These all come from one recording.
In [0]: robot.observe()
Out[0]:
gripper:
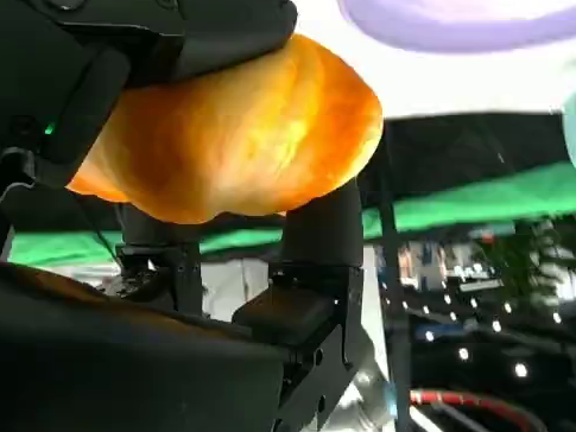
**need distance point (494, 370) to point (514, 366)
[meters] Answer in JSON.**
{"value_m": 0.2}

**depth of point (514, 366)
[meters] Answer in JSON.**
{"value_m": 4.4}

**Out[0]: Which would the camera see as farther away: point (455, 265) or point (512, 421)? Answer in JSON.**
{"value": "point (455, 265)"}

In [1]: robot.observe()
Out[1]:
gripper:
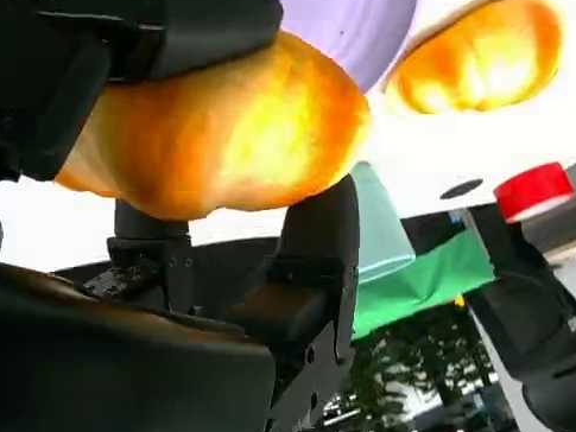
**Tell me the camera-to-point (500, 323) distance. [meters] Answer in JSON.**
{"value_m": 1.3}

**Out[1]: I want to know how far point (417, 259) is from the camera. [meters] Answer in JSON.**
{"value_m": 1.0}

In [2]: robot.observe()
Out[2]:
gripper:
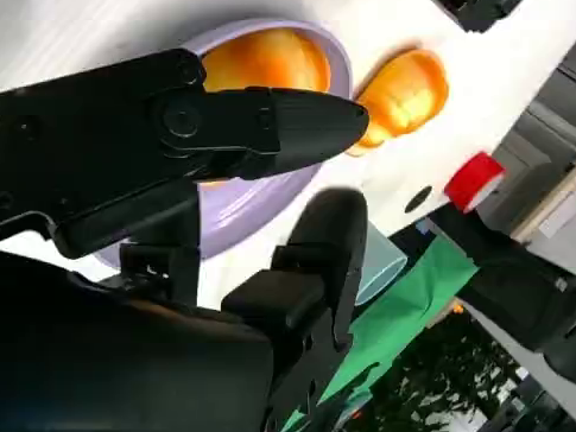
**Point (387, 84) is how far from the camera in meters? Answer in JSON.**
{"value_m": 0.4}

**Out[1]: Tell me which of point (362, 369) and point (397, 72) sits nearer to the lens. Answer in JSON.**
{"value": "point (397, 72)"}

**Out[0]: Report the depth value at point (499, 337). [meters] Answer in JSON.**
{"value_m": 4.6}

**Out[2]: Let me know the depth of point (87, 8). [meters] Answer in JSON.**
{"value_m": 0.2}

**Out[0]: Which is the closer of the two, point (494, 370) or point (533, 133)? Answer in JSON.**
{"value": "point (533, 133)"}

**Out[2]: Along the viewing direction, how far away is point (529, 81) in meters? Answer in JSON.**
{"value_m": 0.7}

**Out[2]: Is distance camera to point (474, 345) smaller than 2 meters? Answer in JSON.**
{"value": false}

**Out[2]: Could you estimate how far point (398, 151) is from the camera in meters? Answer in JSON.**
{"value_m": 0.5}

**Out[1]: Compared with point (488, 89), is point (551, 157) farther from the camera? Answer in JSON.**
{"value": true}

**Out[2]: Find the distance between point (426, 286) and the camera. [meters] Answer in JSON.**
{"value_m": 1.1}

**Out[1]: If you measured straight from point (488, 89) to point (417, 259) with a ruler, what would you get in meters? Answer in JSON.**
{"value_m": 0.8}

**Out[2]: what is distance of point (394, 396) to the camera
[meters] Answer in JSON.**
{"value_m": 4.4}

